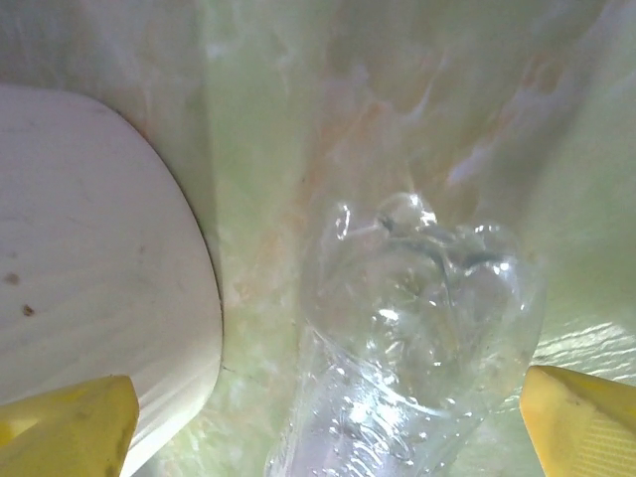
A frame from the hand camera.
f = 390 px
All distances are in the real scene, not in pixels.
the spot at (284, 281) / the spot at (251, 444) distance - 4.4 inches
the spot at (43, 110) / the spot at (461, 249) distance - 6.8 inches
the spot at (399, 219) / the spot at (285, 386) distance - 4.2 inches
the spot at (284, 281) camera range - 6.7 inches
